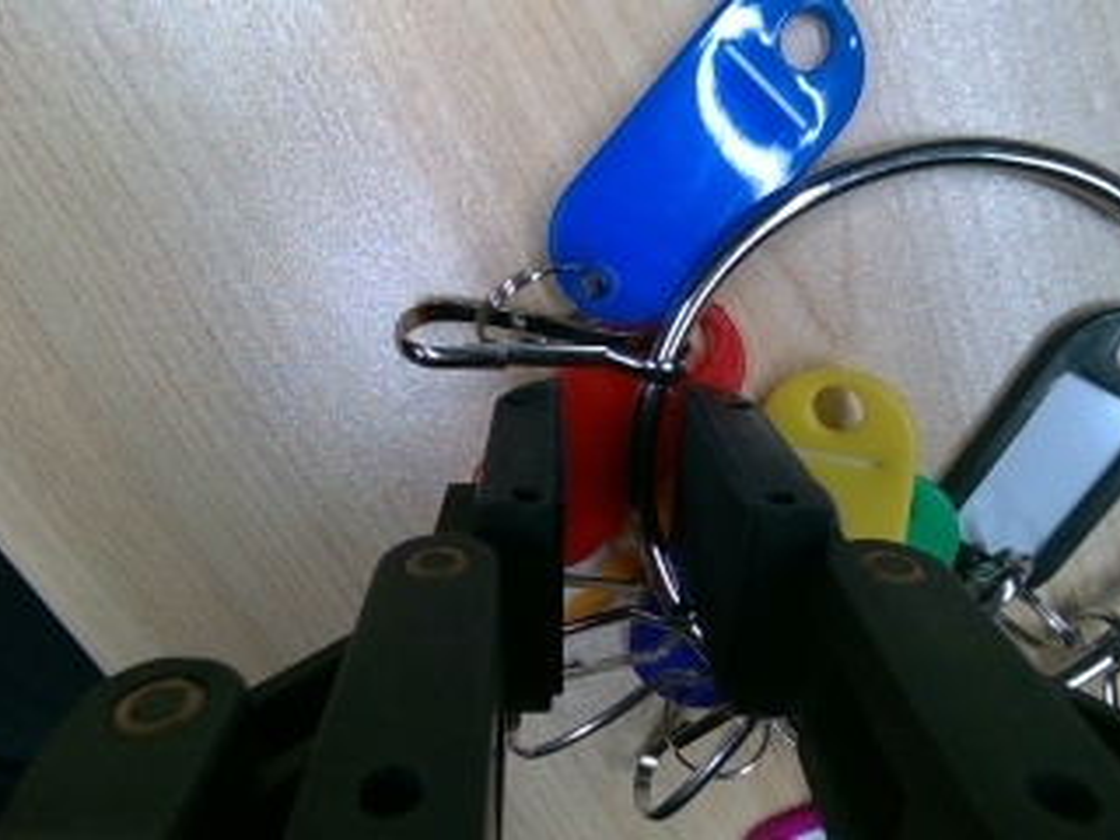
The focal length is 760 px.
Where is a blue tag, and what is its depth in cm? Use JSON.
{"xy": [736, 117], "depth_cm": 9.0}
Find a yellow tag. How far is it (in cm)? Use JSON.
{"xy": [834, 411], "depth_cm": 10.4}
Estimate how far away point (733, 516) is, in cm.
7.4
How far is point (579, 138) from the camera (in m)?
0.097
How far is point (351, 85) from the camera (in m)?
0.095
